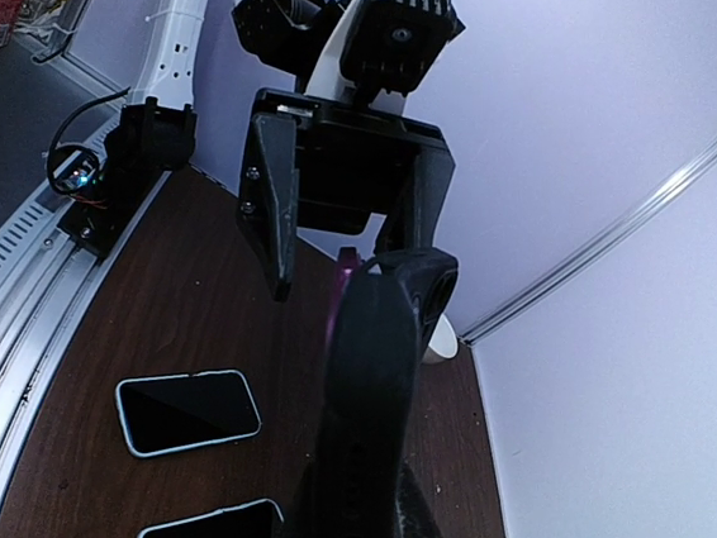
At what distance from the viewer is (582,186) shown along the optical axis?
2.374 ft

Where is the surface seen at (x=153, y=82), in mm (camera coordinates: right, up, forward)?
(-207, 186, 372)

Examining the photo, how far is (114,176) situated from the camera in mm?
435

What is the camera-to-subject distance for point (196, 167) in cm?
67.1

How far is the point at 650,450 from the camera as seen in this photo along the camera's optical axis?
0.535 m

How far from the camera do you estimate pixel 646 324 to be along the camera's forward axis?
0.652 meters

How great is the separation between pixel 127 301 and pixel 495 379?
72.6 cm

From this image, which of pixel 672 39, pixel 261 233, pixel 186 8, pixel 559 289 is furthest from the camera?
pixel 559 289

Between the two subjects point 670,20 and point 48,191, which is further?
point 670,20

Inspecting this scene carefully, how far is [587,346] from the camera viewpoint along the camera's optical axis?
732 millimetres

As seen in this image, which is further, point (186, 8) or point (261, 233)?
point (186, 8)

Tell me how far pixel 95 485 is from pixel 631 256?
0.920 m

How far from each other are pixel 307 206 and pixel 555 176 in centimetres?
63.3

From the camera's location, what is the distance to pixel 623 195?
0.735 m

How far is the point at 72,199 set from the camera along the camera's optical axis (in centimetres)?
42.1

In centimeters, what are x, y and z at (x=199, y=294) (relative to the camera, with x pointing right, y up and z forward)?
(-19.2, -3.2, 49.7)

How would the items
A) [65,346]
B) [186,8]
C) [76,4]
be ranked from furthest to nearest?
[76,4]
[186,8]
[65,346]

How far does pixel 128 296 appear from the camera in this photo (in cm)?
42.1

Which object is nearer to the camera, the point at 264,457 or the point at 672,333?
the point at 264,457

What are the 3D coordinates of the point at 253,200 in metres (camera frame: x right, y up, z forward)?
(-0.049, 0.032, 0.197)

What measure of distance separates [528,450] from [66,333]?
749 mm

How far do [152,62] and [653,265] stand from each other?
870 mm

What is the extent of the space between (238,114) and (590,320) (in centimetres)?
73.6
